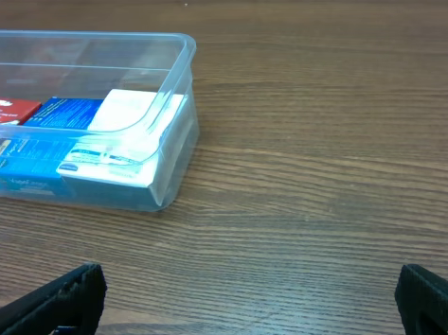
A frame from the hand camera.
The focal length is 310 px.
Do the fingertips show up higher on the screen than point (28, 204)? no
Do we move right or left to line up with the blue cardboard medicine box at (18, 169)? left
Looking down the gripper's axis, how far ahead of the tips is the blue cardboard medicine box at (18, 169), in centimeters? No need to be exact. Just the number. 15
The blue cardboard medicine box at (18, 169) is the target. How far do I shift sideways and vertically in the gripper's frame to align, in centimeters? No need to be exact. 19 left; 3 down
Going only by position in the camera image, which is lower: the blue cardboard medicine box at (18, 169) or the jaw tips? the jaw tips
